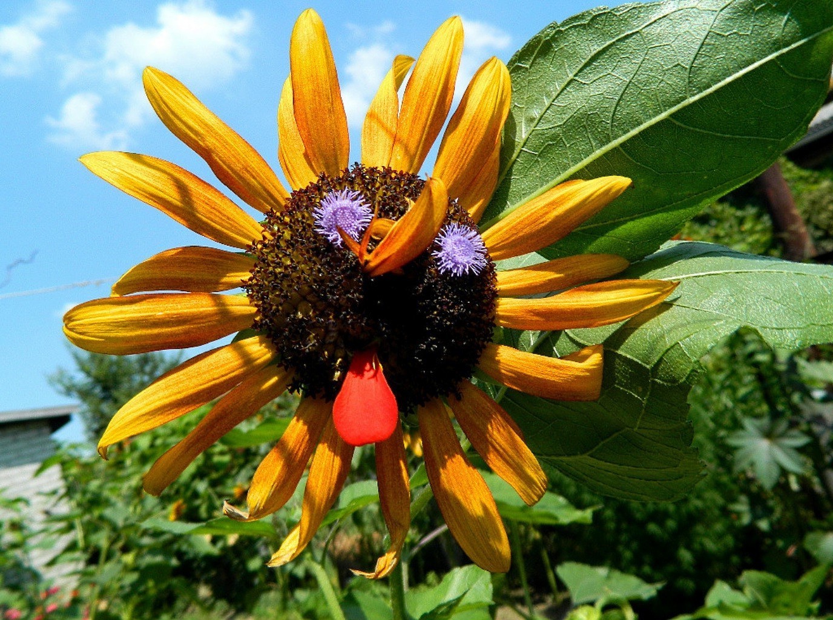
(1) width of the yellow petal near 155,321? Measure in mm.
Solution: 15 millimeters.
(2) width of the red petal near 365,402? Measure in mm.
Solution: 15 millimeters.
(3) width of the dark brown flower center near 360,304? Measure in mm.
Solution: 64 millimeters.
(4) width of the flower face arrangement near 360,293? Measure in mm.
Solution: 155 millimeters.
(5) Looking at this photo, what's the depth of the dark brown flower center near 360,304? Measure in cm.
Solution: 25 centimeters.
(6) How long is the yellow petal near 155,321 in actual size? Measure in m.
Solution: 0.05 meters.
